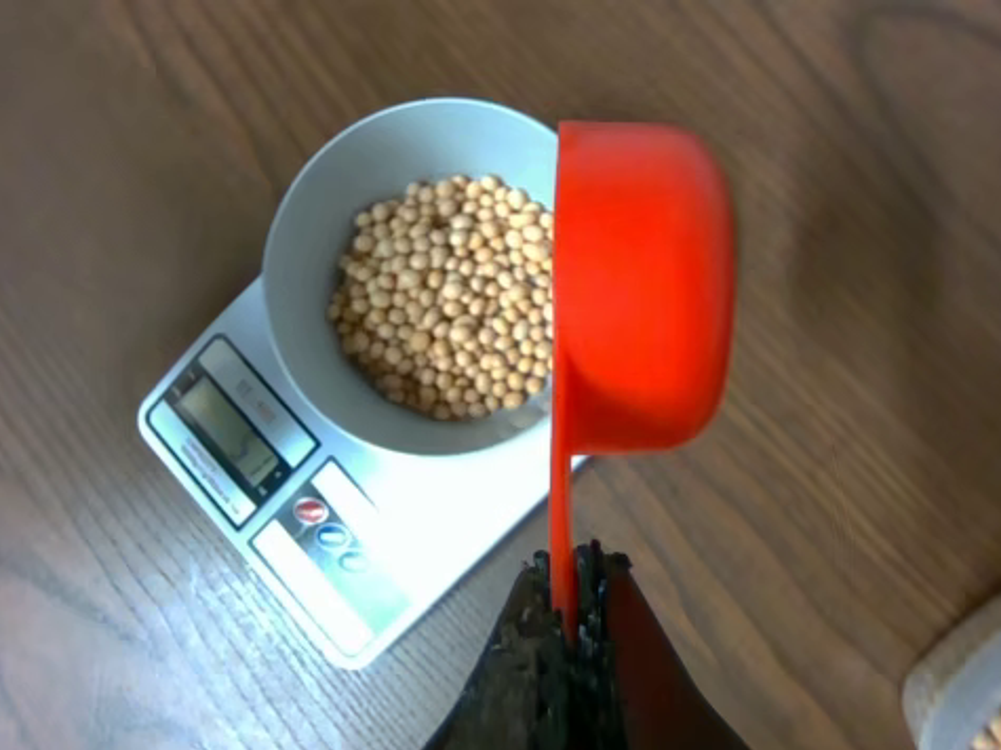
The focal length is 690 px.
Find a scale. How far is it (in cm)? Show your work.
Position in the image: (361, 525)
Opposite edges: (222, 314), (467, 570)
Span in pixels = √((467 − 222)² + (570 − 314)²) = 354 px
True span ≈ 15.1 cm
Distance from the camera = focal length × true span ÷ span in pixels = 690 × 15.1 ÷ 354 = 29.4 cm
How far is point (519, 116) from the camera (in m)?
0.221
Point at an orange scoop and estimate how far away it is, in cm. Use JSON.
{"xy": [641, 260], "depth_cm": 9.9}
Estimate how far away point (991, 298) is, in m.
0.287
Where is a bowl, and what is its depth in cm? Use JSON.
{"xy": [437, 137], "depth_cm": 23.9}
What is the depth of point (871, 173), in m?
0.295
